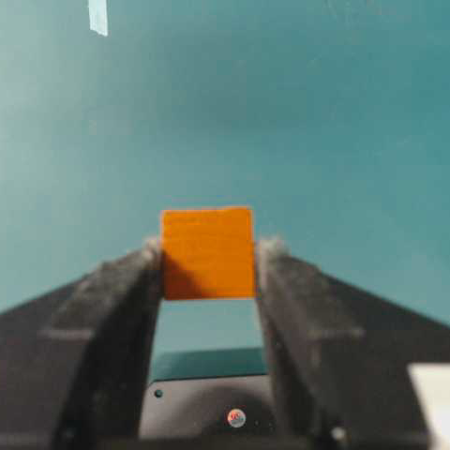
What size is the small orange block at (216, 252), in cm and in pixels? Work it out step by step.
True span ~ 2.3 cm
Edges: (163, 255), (252, 251)
Span in the image = sqrt((252 - 163)**2 + (255 - 251)**2) = 89 px
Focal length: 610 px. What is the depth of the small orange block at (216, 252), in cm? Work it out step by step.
Distance from the camera = focal length * true span / span in the image = 610 * 2.3 / 89 = 15.8 cm
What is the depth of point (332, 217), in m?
0.381
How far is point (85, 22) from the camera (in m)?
0.399
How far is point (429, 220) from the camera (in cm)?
37.9
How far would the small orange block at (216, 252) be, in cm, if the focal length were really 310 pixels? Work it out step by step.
Distance from the camera = focal length * true span / span in the image = 310 * 2.3 / 89 = 8.0 cm
